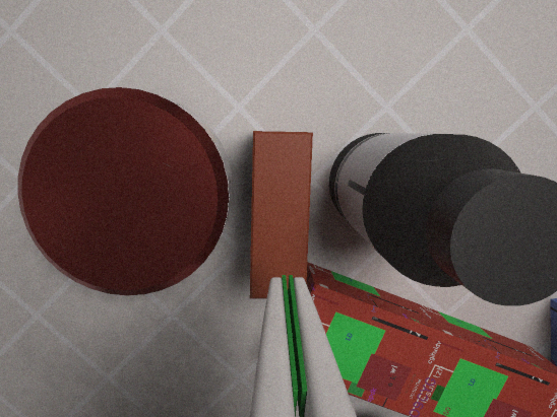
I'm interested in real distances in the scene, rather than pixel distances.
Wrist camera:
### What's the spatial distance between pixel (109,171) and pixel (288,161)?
7.0 centimetres.

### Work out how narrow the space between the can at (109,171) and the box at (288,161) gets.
0.9 centimetres.

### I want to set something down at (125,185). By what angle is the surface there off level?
0°.

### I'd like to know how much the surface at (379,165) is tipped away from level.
90°.

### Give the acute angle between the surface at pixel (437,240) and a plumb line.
0°.

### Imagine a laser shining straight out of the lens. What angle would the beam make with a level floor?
78°.

